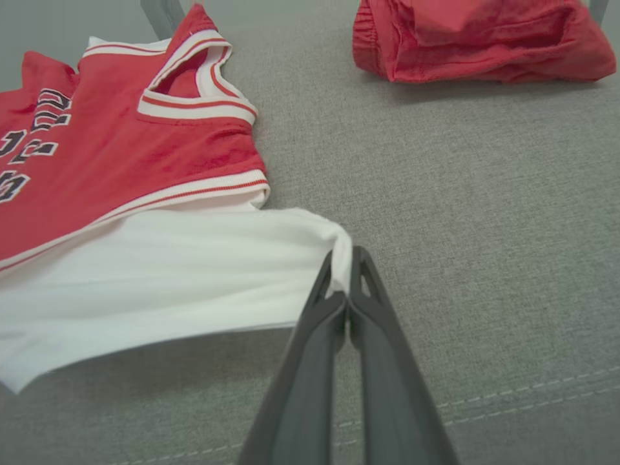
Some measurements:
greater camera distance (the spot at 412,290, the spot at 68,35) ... the spot at 68,35
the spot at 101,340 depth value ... 5.2 inches
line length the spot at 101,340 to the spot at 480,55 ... 9.8 inches
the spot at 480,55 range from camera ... 7.3 inches
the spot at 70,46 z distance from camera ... 27.3 inches
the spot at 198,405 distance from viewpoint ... 5.3 inches
